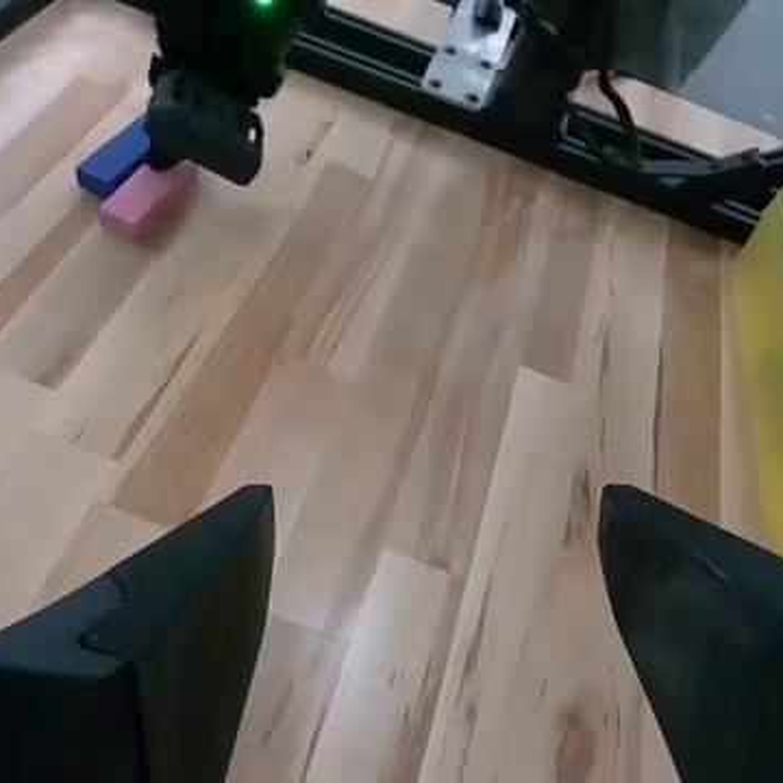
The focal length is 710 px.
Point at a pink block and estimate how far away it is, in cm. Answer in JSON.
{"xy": [146, 199], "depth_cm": 41.6}
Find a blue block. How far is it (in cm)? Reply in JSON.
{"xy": [103, 172], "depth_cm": 41.9}
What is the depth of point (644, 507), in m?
0.096
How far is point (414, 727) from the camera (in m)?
0.299
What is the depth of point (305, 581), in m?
0.324
